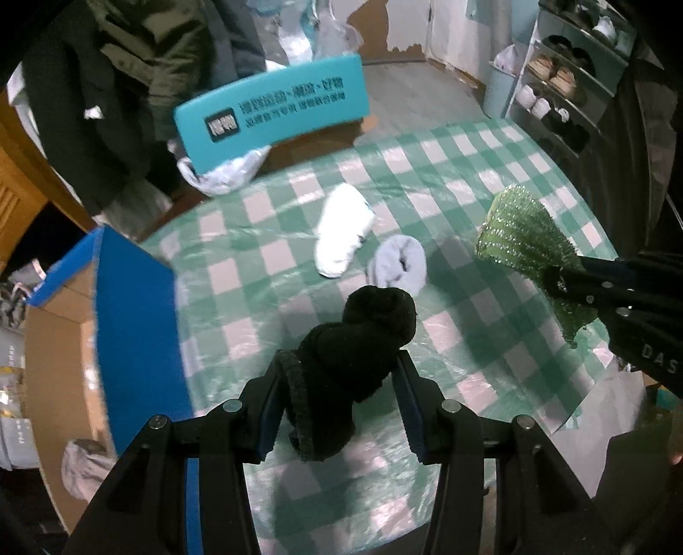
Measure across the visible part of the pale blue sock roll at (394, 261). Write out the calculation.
Actual size ≈ 4.8 cm
Edges: (373, 256), (426, 270)
Size in the image = √((426 − 373)² + (270 − 256)²) = 55 px
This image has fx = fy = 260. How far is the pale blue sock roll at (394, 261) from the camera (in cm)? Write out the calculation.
Distance = focal length × actual size ÷ size in the image = 260 × 4.8 ÷ 55 = 22.7 cm
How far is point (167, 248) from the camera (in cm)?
25.9
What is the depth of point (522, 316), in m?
0.23
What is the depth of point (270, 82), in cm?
31.8
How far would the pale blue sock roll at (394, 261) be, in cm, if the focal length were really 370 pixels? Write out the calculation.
Distance = focal length × actual size ÷ size in the image = 370 × 4.8 ÷ 55 = 32.3 cm
